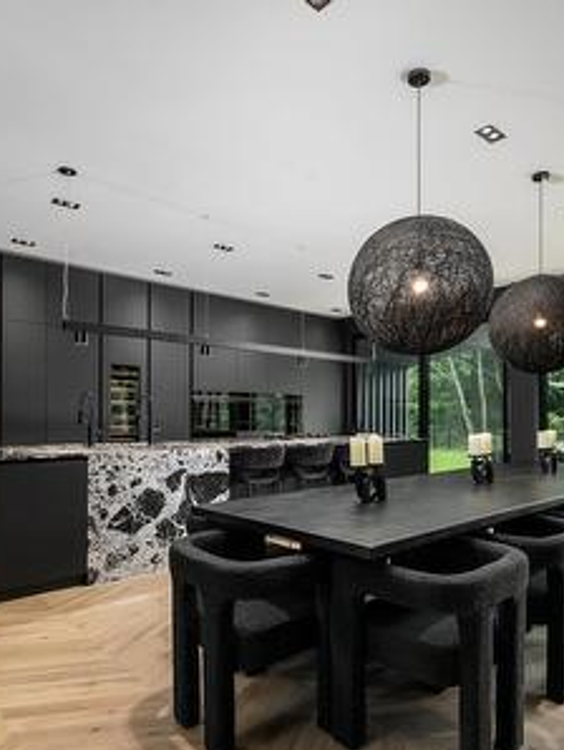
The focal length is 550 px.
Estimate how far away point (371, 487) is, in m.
2.608
